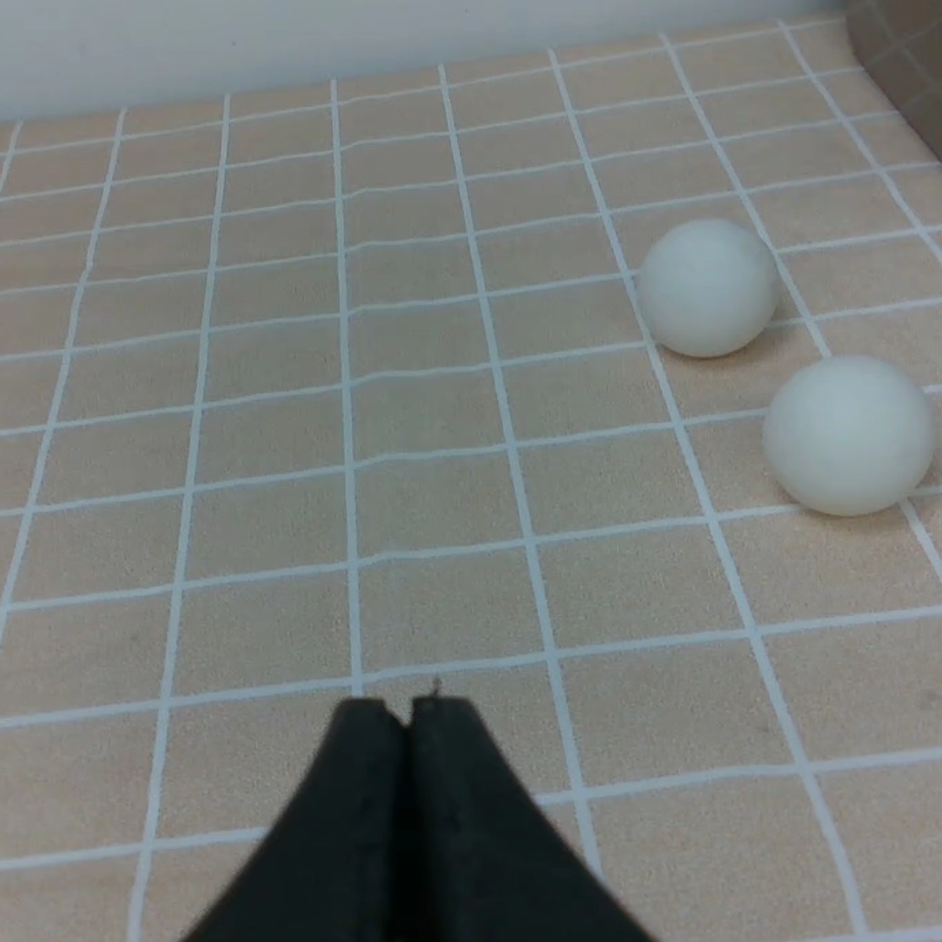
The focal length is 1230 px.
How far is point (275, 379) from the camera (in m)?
0.393
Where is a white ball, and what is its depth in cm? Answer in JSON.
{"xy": [852, 415], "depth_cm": 29.7}
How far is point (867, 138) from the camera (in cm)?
45.0
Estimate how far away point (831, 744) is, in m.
0.270
